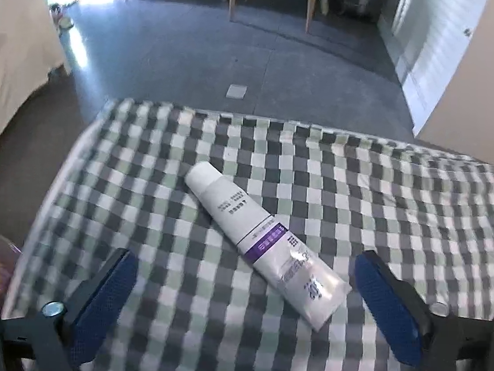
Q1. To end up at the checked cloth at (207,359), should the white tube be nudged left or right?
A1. left

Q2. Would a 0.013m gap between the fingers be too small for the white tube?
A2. yes

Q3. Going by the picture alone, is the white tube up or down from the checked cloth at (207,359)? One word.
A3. up

